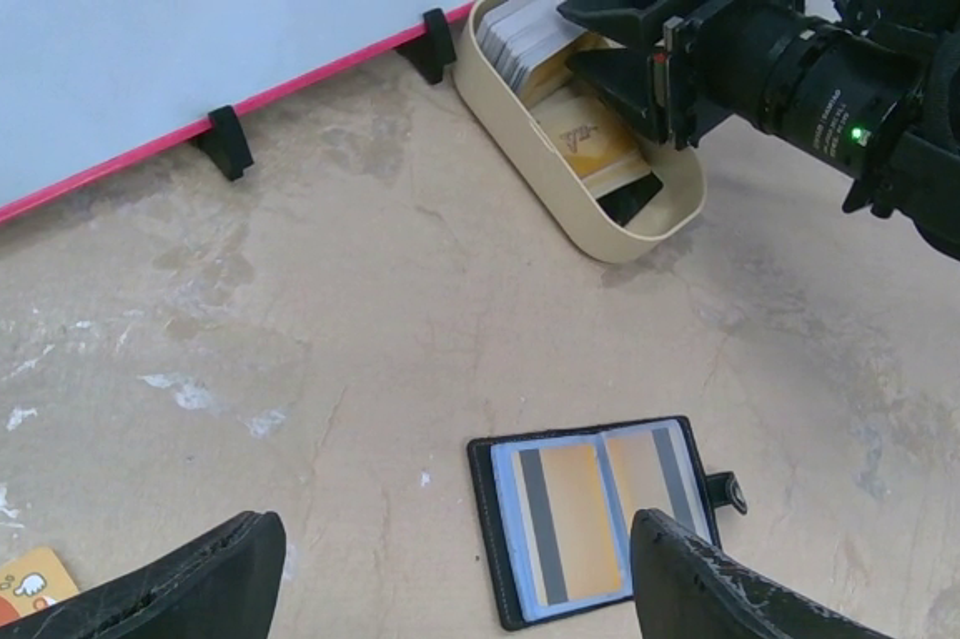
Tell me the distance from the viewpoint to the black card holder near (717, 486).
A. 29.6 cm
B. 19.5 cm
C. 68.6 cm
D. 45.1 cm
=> D.
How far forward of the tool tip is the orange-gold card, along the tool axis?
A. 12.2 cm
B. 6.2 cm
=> B.
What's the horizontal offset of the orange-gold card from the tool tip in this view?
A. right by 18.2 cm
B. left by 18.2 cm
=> B.
